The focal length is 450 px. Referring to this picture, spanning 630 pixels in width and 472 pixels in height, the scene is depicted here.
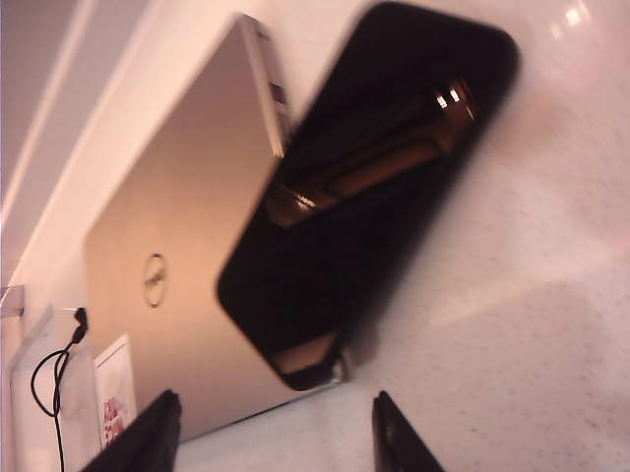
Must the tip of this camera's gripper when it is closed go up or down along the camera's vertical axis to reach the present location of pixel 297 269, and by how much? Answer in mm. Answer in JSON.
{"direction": "up", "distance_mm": 21}

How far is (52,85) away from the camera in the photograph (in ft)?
1.629

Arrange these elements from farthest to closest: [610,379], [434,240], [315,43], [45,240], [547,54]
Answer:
[45,240], [315,43], [434,240], [547,54], [610,379]

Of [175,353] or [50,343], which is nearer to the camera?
[175,353]

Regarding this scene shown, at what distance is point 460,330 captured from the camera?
0.567 feet

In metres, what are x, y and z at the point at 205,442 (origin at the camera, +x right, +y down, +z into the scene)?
(-0.079, 0.142, 0.308)

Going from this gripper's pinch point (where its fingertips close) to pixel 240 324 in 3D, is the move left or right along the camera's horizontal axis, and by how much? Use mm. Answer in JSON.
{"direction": "left", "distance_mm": 31}

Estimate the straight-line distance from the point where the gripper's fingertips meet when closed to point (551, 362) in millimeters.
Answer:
100

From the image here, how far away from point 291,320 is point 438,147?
0.098m

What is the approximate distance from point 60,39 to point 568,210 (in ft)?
1.649

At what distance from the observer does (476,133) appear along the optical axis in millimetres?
166

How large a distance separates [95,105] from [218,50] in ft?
1.045

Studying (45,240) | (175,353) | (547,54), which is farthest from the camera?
(45,240)

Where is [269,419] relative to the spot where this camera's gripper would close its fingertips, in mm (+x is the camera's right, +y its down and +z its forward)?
(-20, 69, 161)

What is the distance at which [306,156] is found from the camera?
0.209 metres

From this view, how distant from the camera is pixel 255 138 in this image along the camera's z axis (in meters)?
0.247

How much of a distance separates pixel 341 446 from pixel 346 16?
0.216m

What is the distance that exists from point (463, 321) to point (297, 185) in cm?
9.4

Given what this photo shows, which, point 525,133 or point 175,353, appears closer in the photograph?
point 525,133

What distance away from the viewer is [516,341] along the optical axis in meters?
0.157

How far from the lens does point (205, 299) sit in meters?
0.276

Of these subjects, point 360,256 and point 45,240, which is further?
point 45,240

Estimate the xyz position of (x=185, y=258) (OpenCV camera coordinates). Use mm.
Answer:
(-90, 16, 298)

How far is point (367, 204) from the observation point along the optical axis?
0.187 meters

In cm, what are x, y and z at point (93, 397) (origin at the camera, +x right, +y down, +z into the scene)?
(-24.6, 17.6, 48.6)

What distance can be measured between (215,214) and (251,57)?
3.72 inches

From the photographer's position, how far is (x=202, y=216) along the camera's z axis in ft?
0.934
